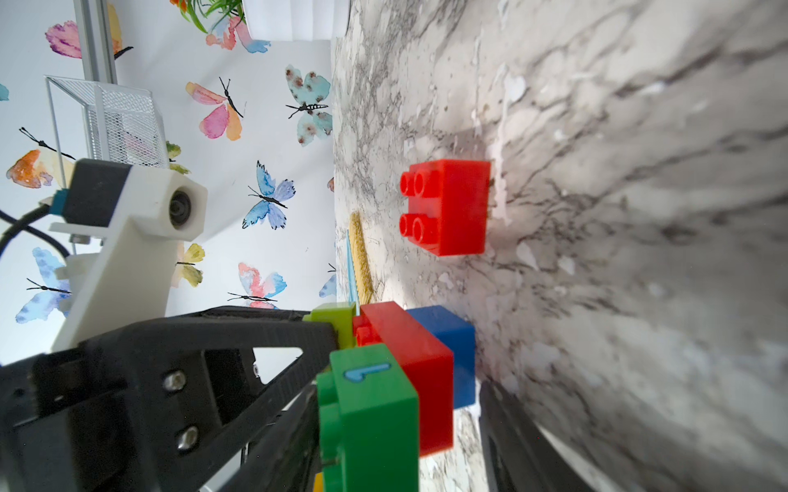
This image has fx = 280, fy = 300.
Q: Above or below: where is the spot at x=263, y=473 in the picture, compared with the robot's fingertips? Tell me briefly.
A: In the picture, the spot at x=263, y=473 is below the robot's fingertips.
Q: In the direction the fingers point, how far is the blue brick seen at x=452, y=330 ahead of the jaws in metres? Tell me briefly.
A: About 0.021 m along the axis.
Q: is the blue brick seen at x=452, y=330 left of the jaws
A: no
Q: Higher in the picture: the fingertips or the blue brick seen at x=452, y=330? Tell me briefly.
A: In the picture, the blue brick seen at x=452, y=330 appears higher than the fingertips.
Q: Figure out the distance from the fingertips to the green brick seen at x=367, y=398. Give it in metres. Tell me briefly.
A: About 0.032 m.
